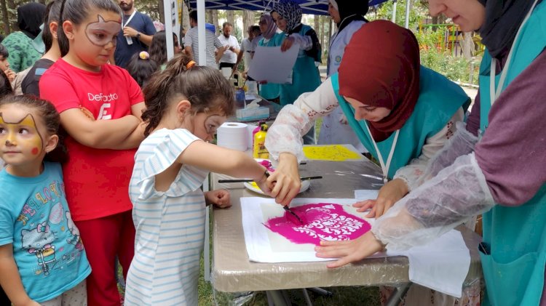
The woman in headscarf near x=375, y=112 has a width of 0.42 meters.
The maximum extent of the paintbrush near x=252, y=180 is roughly 0.29 meters.
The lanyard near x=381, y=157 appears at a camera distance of 1.64 meters.
